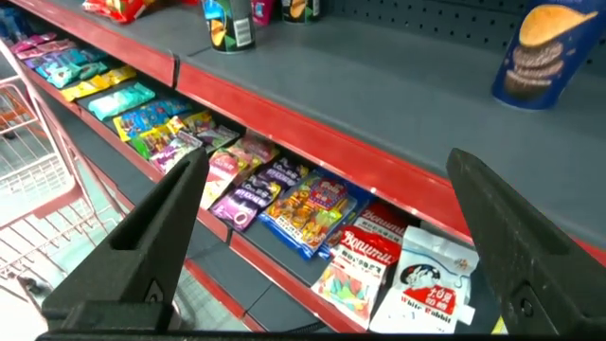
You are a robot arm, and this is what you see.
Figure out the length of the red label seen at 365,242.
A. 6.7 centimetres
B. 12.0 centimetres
B
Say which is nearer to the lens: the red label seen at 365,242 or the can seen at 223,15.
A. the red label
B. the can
B
